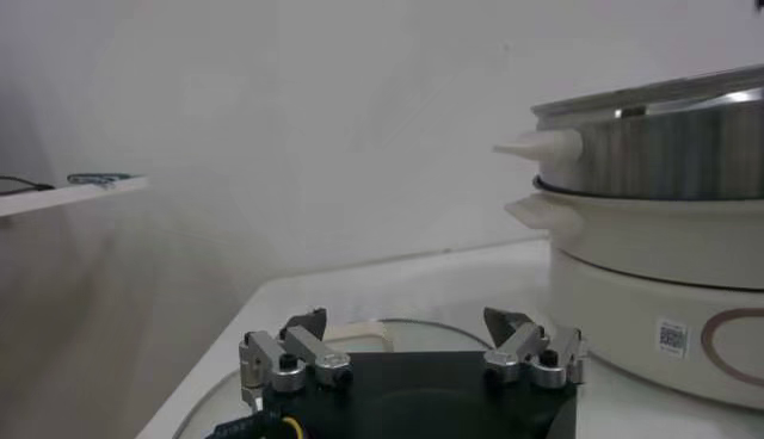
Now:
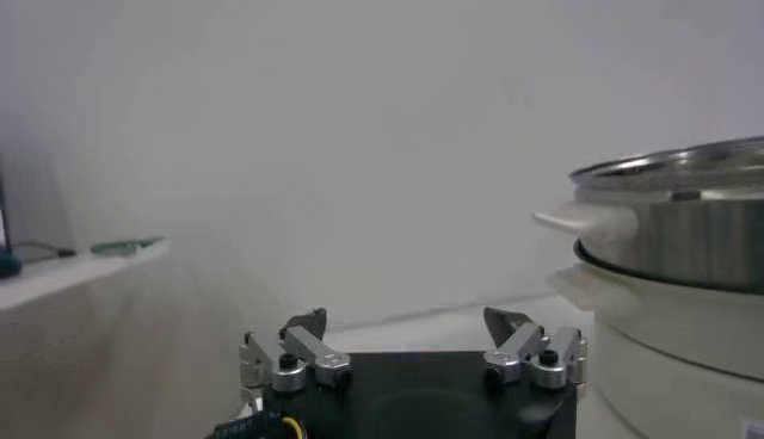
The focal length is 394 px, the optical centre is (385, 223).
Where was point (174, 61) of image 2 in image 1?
out of view
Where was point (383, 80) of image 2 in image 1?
[364, 22]
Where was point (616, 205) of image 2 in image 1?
[567, 128]
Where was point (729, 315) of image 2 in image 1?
[655, 224]
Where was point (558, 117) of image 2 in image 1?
[537, 66]
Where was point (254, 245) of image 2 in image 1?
[234, 187]
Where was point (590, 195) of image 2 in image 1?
[548, 122]
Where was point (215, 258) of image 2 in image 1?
[195, 199]
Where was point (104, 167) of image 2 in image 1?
[81, 104]
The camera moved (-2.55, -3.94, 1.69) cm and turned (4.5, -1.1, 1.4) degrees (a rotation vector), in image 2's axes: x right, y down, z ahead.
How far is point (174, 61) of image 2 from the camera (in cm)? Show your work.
In image 1: out of view, so can't triangulate
Depth: about 61.8 cm
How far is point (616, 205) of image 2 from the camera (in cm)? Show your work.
In image 1: (567, 128)
Lens distortion: small
Corrected for the turn = (567, 128) rotated by (-4.5, 1.1, -1.4) degrees = (571, 155)
Shift in y = 155 - 205 = -50 px
Pixels from centre = 155 - 223 = -68 px
Depth = (focal length * move down - pixels from centre * move ahead) / shift = (394 * (-3.94) - (-68) * 1.69) / (-50) = (-1552.36 - (-114.92)) / (-50) = -1437.44 / (-50) = 28.7 cm
